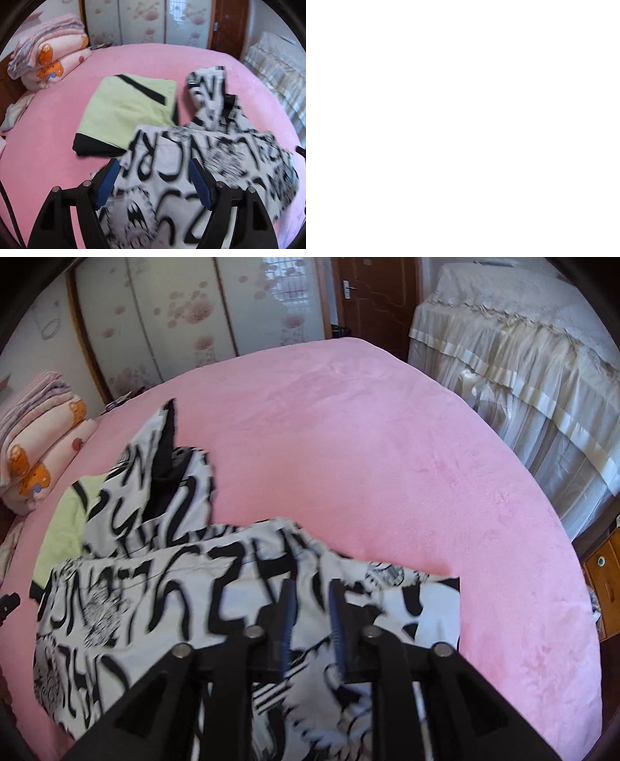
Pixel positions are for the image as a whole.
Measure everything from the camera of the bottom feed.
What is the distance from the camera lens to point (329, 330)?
1337 mm

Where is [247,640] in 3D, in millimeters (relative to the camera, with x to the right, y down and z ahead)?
(-21, 39, 70)

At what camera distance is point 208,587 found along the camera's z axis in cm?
20.3

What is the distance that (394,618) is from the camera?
178 millimetres

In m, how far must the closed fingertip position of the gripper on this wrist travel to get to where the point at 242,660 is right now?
0.072

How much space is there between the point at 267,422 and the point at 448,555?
379 mm

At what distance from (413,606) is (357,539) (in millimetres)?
89

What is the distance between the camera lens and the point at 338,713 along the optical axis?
0.457ft

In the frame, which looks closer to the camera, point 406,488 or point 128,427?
point 406,488

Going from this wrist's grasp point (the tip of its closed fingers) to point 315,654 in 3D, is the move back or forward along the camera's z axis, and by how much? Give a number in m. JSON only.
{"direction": "forward", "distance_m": 0.044}

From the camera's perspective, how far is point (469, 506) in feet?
0.796

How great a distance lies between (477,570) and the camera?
19.7cm

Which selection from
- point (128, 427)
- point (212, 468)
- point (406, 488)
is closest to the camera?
point (406, 488)

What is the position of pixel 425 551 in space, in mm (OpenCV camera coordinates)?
(117, 29, 220)

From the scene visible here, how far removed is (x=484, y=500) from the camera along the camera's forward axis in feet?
0.802

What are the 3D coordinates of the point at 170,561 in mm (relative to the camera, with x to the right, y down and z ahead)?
(-154, 42, 226)

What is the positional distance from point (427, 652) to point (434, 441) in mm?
344

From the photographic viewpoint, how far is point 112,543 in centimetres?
25.5

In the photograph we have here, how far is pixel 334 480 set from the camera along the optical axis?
296mm

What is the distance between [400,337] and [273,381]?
225.1cm

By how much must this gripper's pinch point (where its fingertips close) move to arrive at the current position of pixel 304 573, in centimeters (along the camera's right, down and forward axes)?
(-0.6, 0.9, 8.8)

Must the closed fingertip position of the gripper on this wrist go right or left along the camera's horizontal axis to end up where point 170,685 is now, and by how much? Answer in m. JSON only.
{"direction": "left", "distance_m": 0.041}

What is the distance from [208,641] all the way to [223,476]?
0.236 m

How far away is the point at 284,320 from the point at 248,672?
1945 millimetres

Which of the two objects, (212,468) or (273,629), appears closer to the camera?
(273,629)

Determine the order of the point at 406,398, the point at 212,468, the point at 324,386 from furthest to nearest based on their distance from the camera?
the point at 324,386 > the point at 406,398 > the point at 212,468

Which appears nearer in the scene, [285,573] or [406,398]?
[285,573]
